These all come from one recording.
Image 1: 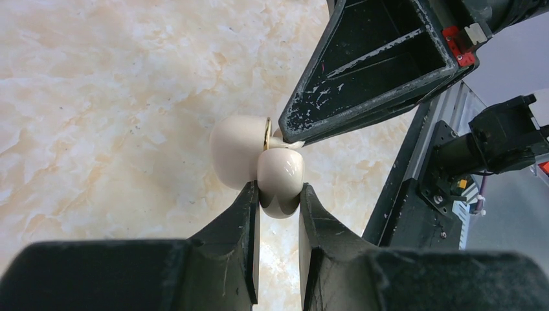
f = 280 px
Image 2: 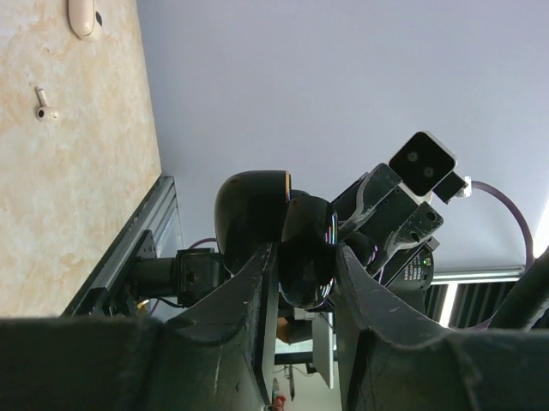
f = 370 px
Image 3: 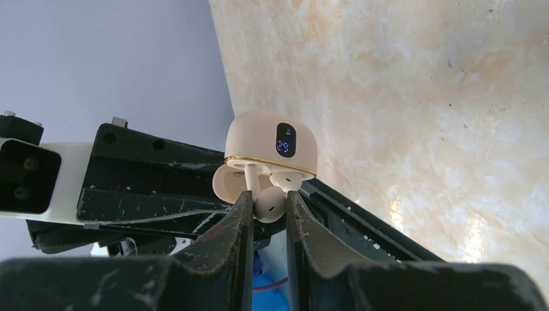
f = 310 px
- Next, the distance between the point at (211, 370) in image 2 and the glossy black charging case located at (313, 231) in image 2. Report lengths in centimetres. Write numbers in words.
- eight centimetres
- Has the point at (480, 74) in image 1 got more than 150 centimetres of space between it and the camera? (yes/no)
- no
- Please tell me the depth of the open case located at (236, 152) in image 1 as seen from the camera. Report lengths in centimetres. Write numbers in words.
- fourteen centimetres
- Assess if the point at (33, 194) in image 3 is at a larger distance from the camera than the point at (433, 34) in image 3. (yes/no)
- no
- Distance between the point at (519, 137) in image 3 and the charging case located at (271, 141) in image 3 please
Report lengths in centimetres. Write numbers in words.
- sixteen centimetres
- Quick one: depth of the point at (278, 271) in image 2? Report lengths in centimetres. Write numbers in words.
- thirteen centimetres
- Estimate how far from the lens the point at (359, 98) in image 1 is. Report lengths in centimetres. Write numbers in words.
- thirteen centimetres
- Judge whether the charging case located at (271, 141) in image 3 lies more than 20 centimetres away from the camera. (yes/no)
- no
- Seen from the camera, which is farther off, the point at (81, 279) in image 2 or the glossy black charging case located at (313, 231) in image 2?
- the point at (81, 279) in image 2
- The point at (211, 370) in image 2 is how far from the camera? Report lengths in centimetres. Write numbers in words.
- five centimetres
